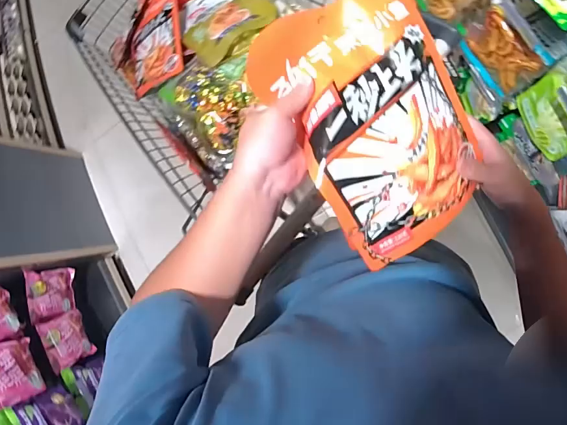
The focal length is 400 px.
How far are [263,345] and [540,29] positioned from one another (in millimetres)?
744

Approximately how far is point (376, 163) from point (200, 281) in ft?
0.65

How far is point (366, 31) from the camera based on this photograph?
355 millimetres

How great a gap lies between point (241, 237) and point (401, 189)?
15.9 cm

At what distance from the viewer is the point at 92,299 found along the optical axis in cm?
174.4

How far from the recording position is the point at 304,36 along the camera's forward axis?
363 mm

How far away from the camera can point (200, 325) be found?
350mm

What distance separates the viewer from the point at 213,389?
252 mm

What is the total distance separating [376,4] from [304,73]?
0.10m

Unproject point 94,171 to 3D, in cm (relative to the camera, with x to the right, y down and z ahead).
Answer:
(-101.0, -19.5, 195.4)

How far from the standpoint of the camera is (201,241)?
0.37 m

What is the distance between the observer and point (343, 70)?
360 millimetres

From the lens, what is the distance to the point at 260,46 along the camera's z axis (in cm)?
34.8

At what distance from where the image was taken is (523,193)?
0.41m

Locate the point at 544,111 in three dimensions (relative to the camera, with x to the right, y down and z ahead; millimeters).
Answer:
(587, -221, 749)

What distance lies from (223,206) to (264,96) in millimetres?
111

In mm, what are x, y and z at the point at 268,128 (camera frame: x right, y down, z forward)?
(-14, -74, 352)

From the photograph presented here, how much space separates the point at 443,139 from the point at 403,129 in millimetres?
55
